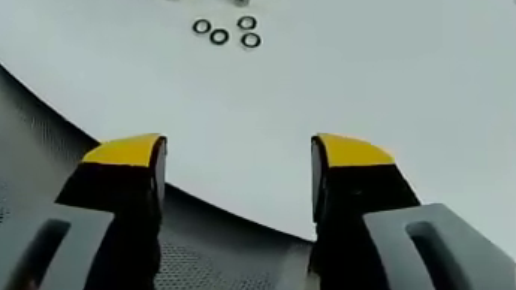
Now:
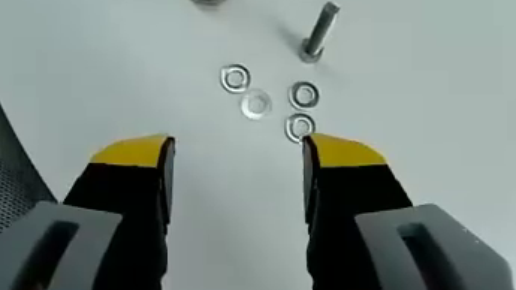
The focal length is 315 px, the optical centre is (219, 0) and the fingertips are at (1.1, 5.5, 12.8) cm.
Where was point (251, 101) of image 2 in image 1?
[214, 36]
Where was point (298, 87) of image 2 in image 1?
[241, 20]
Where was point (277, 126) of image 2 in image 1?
[235, 45]
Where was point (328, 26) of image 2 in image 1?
out of view
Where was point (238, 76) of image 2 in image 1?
[202, 25]
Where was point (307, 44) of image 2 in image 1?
out of view
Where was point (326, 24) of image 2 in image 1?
out of view
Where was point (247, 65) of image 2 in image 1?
[206, 17]
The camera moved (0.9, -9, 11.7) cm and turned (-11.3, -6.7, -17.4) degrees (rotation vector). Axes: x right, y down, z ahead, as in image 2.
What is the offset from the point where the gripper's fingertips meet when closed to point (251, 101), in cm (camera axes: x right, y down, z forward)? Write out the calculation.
Match in image 1: (214, 36)
Lens distortion: small
Without the rotation = (214, 36) rotated by (11.3, 6.7, 17.4) degrees = (249, -23)
Parallax in y = -23 - 101 = -124 px
Pixels from centre = -23 - 0 = -23 px
Depth = (focal length * move down - pixels from centre * move ahead) / parallax = (315 * (-9) - (-23) * 11.7) / (-124) = (-2835 - (-269.1)) / (-124) = -2565.9 / (-124) = 20.7 cm
Right of the camera ≈ 2.2 cm
Down from the camera ≈ 7.0 cm
From the fingertips = (right, down, depth) - fingertips = (2.2, 7.0, 20.7) - (1.1, 5.5, 12.8) = (1.1, 1.5, 7.9) cm
Would the fingertips close on that exact spot? no
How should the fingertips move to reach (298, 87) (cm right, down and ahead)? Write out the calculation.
Match in image 1: (241, 20)
Lens distortion: small
Without the rotation = (241, 20) rotated by (11.3, 6.7, 17.4) degrees = (281, -30)
Parallax in y = -30 - 87 = -117 px
Pixels from centre = -30 - 0 = -30 px
Depth = (focal length * move down - pixels from centre * move ahead) / parallax = (315 * (-9) - (-30) * 11.7) / (-117) = (-2835 - (-351)) / (-117) = -2484 / (-117) = 21.2 cm
Right of the camera ≈ 5.6 cm
Down from the camera ≈ 6.2 cm
From the fingertips = (right, down, depth) - fingertips = (5.6, 6.2, 21.2) - (1.1, 5.5, 12.8) = (4.5, 0.7, 8.4) cm
Would the fingertips close on that exact spot? no
